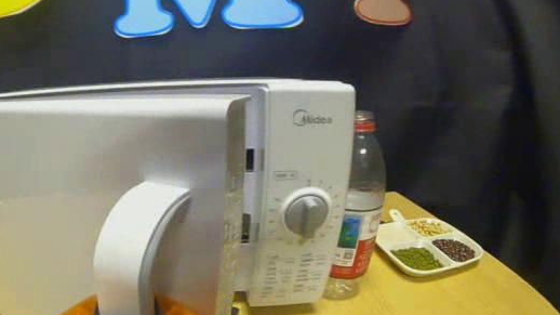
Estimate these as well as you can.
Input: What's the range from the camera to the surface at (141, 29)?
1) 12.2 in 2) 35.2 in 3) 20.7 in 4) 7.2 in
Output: 3)
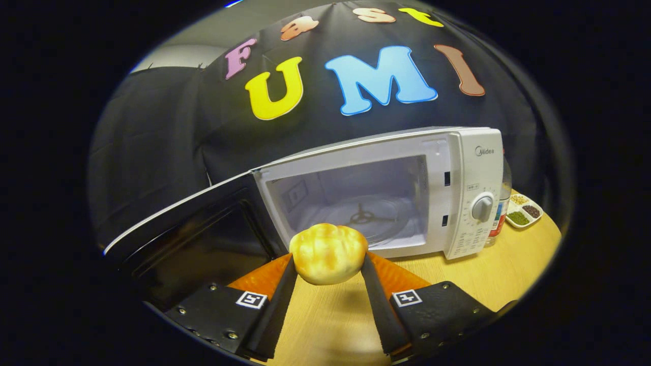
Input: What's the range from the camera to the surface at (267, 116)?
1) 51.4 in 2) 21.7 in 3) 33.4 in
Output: 2)
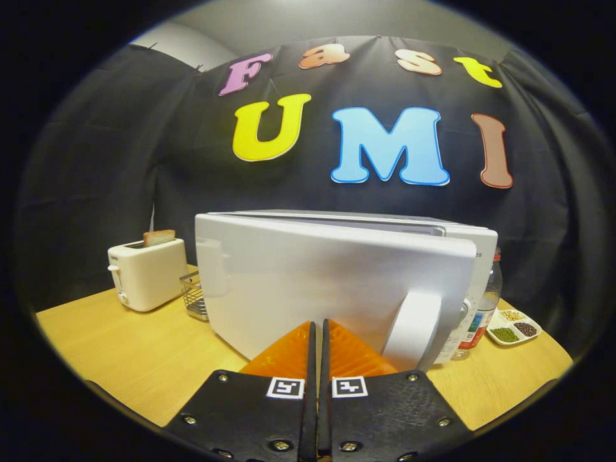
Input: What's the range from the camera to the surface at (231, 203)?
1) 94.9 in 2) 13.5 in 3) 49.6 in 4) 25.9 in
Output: 4)
